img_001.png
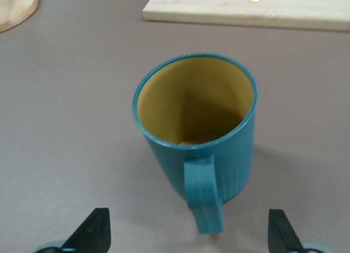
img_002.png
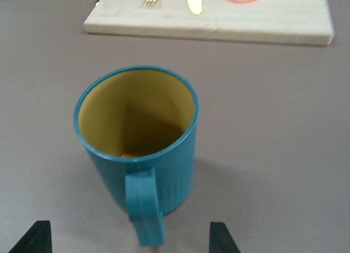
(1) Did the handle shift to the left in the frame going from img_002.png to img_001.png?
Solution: No.
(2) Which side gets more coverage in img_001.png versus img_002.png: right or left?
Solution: Left.
